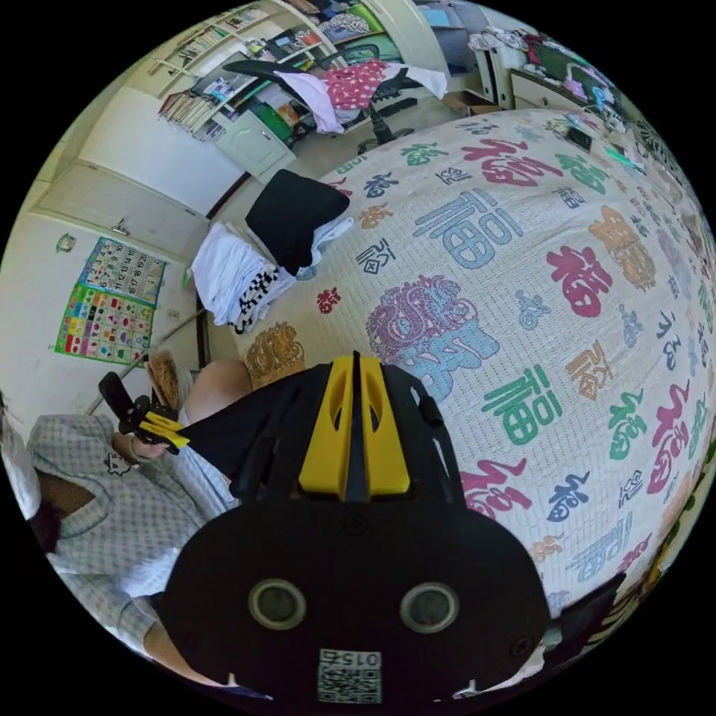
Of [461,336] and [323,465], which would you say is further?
[461,336]

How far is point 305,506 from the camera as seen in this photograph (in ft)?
0.158

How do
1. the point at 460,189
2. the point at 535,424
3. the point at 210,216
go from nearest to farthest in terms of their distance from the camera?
the point at 535,424 → the point at 460,189 → the point at 210,216

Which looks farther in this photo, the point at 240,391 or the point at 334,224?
the point at 240,391

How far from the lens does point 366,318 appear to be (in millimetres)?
333

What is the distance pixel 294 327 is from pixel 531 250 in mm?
441

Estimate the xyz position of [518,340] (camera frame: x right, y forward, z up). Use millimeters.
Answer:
(219, 236, 32)

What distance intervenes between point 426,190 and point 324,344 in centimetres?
35.9

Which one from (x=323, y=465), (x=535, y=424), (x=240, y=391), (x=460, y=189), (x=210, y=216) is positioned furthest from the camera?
(x=210, y=216)

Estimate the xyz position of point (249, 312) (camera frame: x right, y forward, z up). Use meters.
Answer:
(-0.235, 0.408, 0.110)

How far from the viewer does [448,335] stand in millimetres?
278

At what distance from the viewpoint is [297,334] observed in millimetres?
393

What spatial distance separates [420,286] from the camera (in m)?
0.301

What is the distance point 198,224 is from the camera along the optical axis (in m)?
1.656

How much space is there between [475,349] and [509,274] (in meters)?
0.130

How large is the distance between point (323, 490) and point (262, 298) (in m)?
0.435

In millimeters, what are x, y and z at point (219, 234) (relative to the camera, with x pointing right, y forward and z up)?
(-314, 359, 292)

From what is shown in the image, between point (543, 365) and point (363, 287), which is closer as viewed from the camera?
point (543, 365)

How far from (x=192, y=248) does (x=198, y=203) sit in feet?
2.254

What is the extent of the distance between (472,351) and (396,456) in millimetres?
247

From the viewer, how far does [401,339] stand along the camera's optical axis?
0.306m

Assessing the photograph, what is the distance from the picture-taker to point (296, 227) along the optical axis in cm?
32.3

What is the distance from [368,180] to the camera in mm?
369
